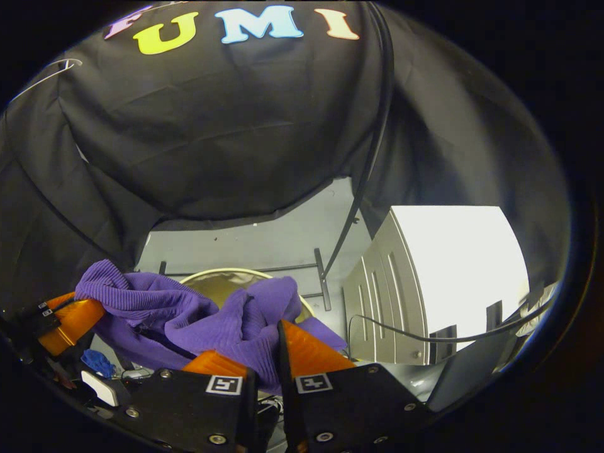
(1) what is distance of the point at [219, 216] to the camera
Use millimeters. Roughly is fine. Tell me briefly.
Solution: Along the camera's viewing axis, the point at [219, 216] is 1103 millimetres out.
(2) what is distance of the point at [411, 226] to the camera
Use millimeters. Roughly is fine. Tell me briefly.
Solution: Along the camera's viewing axis, the point at [411, 226] is 404 millimetres out.
(3) what is distance of the point at [290, 138] to the camera
Use millimeters. Roughly is fine. Tell me briefly.
Solution: Along the camera's viewing axis, the point at [290, 138] is 886 millimetres out.
(4) what is distance of the point at [241, 116] to the camera
Use millimeters. Roughly is fine. Tell me briefly.
Solution: Along the camera's viewing axis, the point at [241, 116] is 717 millimetres out.
